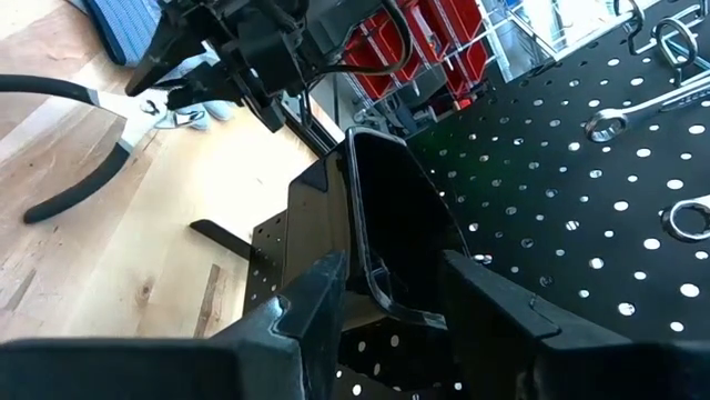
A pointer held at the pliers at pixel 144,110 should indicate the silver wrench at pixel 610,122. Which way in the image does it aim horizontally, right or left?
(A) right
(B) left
A
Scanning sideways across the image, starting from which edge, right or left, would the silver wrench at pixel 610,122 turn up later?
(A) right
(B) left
B
